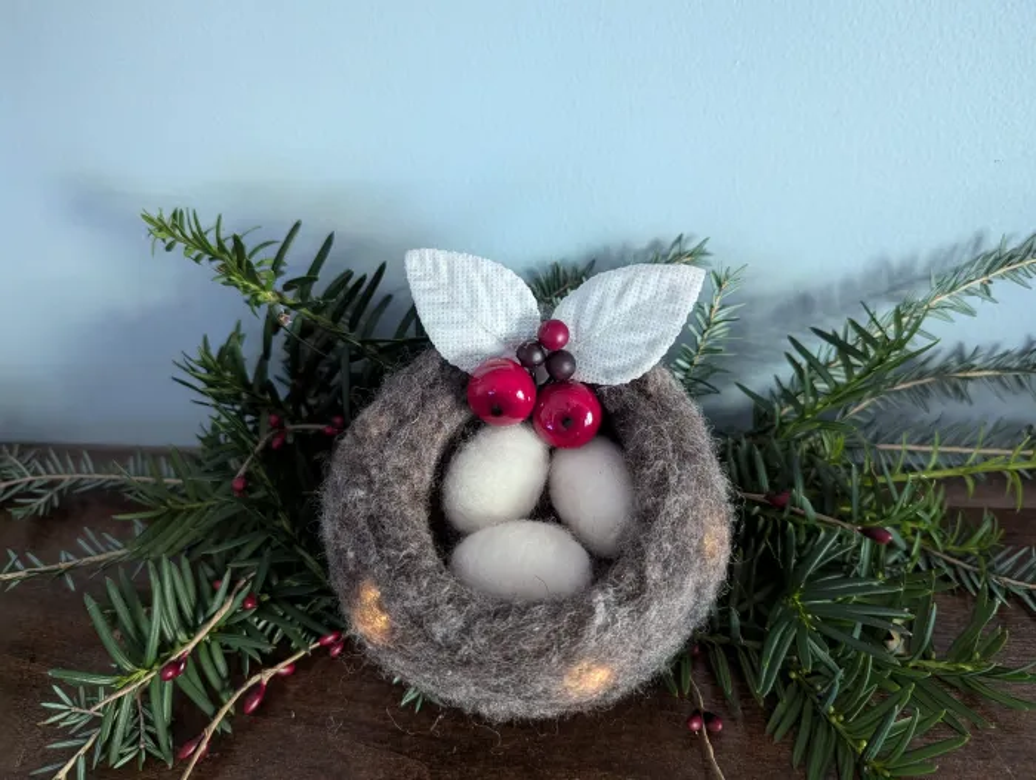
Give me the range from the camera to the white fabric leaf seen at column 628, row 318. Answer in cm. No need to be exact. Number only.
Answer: 33
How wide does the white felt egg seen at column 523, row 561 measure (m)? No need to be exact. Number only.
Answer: 0.02
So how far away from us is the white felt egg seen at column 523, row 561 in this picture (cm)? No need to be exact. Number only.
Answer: 31
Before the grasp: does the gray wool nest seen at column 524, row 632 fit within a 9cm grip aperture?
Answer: No.
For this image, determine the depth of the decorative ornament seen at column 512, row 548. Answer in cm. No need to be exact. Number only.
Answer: 32
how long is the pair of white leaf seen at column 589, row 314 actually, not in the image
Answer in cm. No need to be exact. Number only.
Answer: 8
